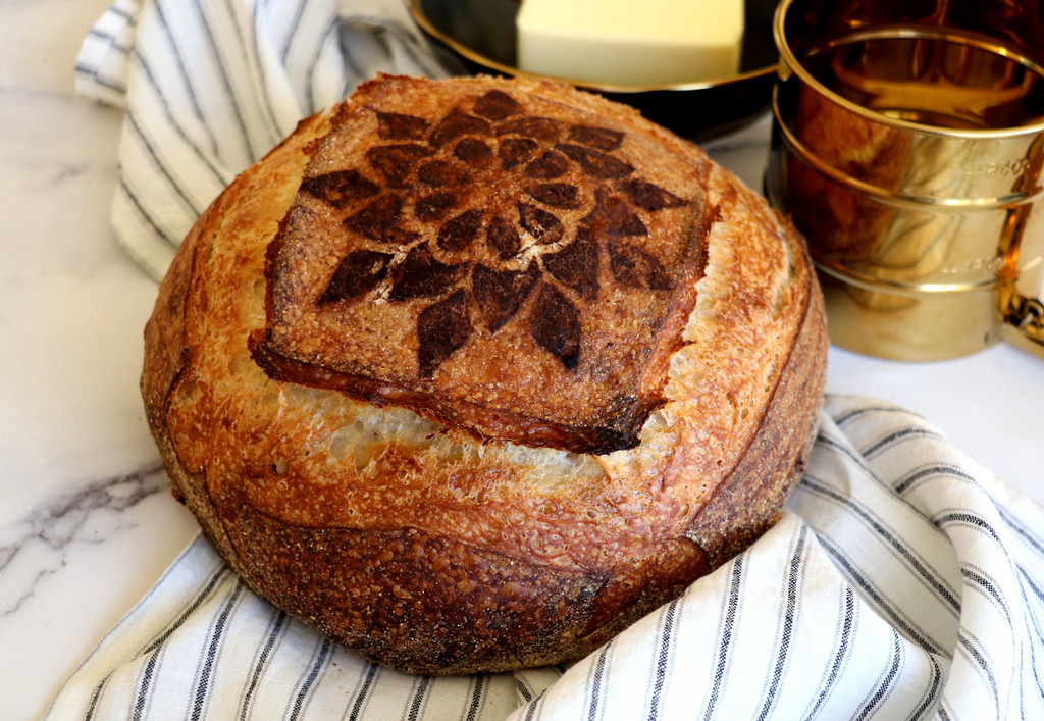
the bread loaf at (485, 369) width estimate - 21.5 centimetres.
